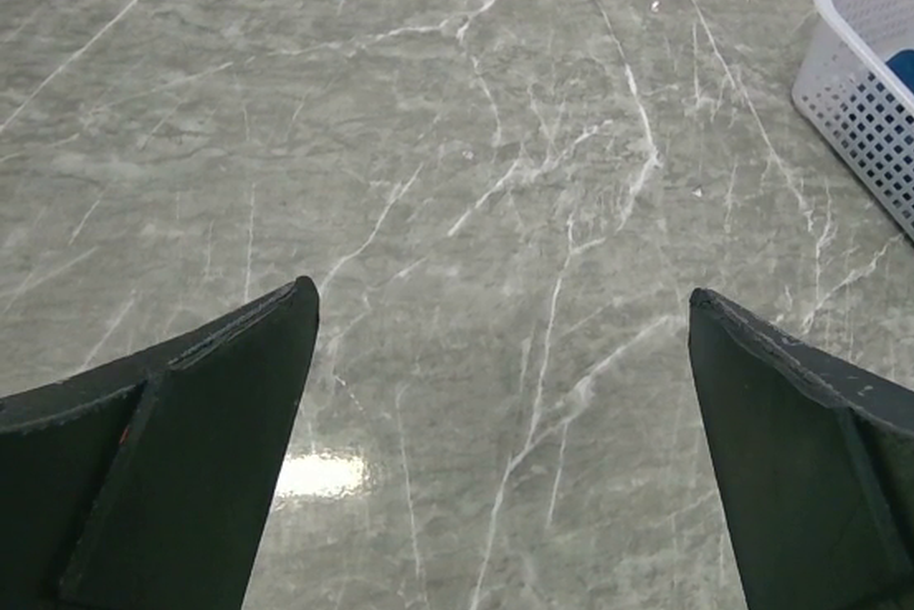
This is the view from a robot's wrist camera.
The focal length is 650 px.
Moving straight along its axis, the tool tip reaches the level of the polished stone after 10.9 inches.
